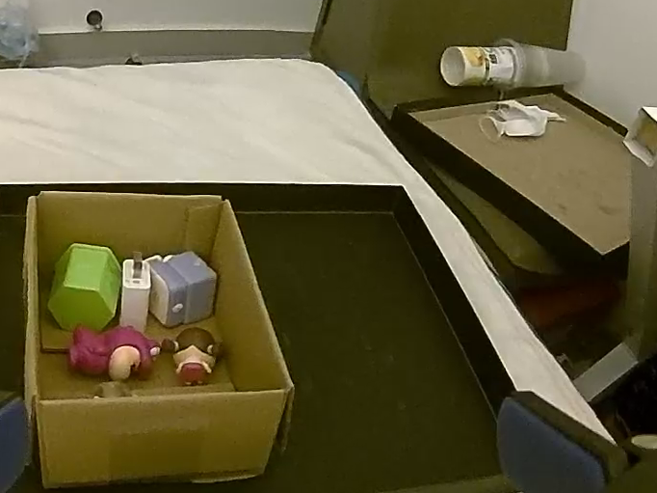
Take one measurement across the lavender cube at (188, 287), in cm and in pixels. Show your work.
True span ≈ 5.1 cm
Edge pixels: (151, 294), (216, 283)
Span in the image = √((216 - 151)² + (294 - 283)²) = 66 px
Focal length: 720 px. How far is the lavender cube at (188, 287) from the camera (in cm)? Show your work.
Depth = focal length × true span / span in the image = 720 × 5.1 / 66 = 55.6 cm
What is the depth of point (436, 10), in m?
1.048
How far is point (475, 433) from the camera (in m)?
0.541
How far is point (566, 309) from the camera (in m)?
0.911
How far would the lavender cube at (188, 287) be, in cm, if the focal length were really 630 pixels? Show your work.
Depth = focal length × true span / span in the image = 630 × 5.1 / 66 = 48.7 cm
